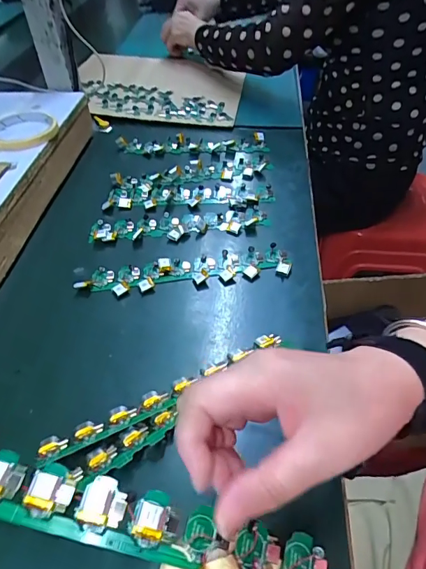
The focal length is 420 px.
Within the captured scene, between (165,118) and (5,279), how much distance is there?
41.3 centimetres

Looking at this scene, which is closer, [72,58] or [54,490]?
[54,490]

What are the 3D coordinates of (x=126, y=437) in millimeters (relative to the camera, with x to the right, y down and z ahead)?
(-67, 119, 326)

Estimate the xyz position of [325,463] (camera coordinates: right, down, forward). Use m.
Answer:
(0.056, 0.089, 0.210)

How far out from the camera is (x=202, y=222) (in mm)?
518

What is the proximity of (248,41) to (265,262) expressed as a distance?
1.545ft

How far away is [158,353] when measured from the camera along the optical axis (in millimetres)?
397

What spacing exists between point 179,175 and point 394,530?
1.596 feet

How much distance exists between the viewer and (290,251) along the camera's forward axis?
488mm

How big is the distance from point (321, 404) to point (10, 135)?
1.807 ft

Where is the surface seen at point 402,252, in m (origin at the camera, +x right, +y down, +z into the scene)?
(0.412, -0.069, 0.914)

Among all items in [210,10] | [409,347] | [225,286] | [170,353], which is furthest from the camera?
[210,10]

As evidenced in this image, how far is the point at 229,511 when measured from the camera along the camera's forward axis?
199 mm

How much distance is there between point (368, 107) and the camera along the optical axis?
753 millimetres

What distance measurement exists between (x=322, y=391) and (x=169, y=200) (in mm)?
395

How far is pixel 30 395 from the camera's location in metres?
0.366

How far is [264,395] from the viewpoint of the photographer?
0.701ft

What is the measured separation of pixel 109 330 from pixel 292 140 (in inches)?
17.57

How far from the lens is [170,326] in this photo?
423mm

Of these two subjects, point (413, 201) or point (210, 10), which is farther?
point (210, 10)

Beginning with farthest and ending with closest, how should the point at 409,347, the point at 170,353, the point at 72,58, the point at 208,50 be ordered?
the point at 208,50 → the point at 72,58 → the point at 170,353 → the point at 409,347

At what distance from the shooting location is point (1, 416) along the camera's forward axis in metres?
0.350
